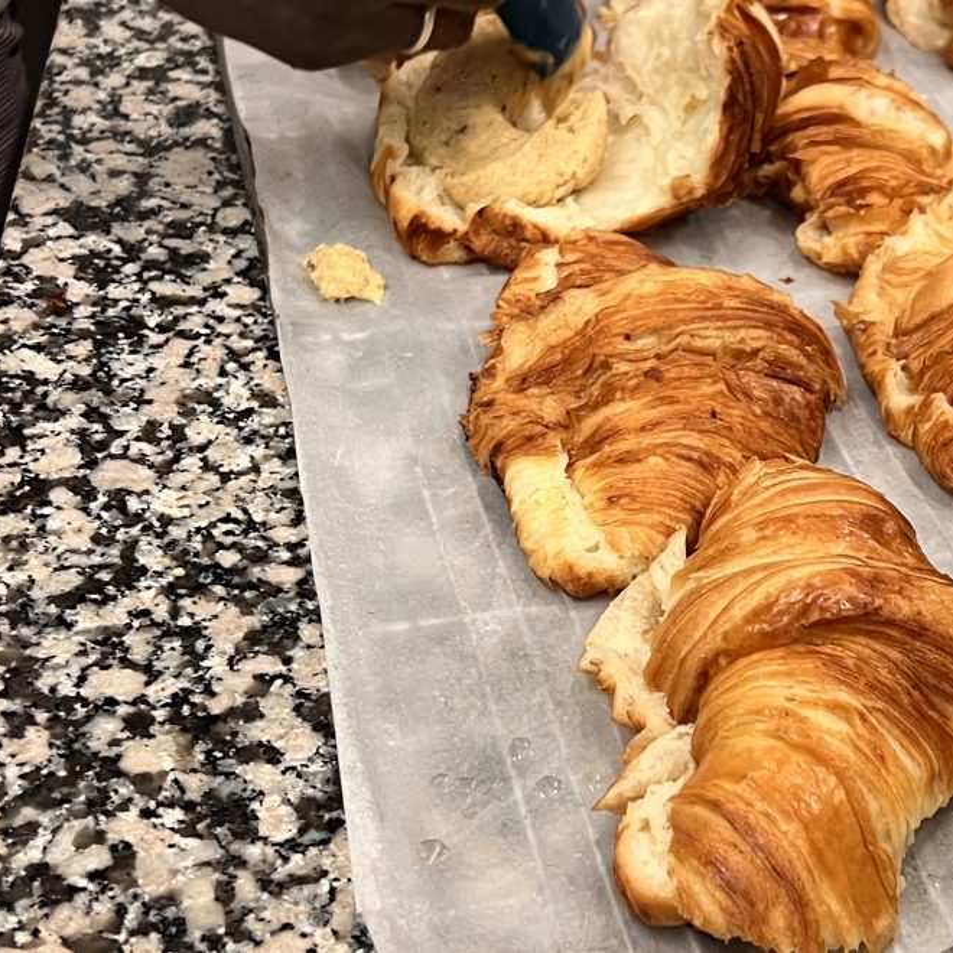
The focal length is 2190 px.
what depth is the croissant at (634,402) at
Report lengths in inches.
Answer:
27.5
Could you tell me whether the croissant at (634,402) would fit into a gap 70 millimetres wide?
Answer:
No.
